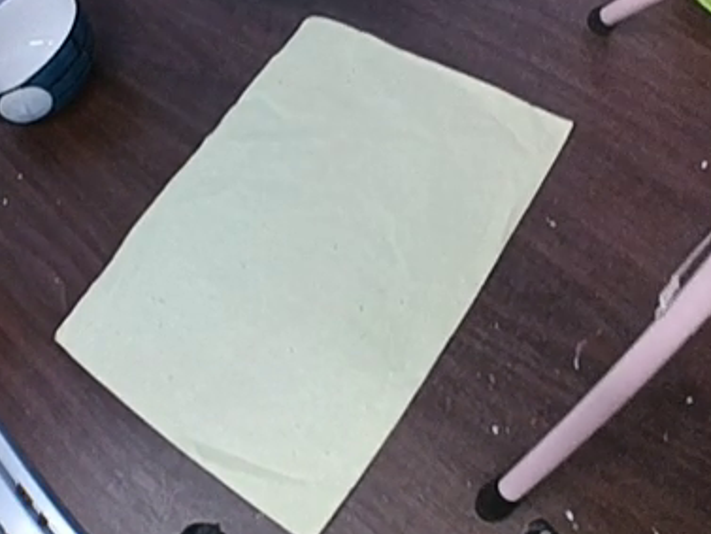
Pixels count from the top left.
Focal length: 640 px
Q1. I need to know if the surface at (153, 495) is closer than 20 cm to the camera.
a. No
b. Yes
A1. a. No

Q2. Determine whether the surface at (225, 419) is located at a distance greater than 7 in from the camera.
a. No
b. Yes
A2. b. Yes

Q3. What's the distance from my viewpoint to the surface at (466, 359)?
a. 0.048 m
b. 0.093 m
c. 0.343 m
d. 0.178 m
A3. c. 0.343 m

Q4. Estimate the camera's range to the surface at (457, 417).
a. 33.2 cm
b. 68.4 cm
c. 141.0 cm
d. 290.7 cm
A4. a. 33.2 cm

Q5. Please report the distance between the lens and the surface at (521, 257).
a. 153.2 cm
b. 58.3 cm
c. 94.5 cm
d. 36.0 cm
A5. d. 36.0 cm

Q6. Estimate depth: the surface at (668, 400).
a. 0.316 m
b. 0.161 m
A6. a. 0.316 m

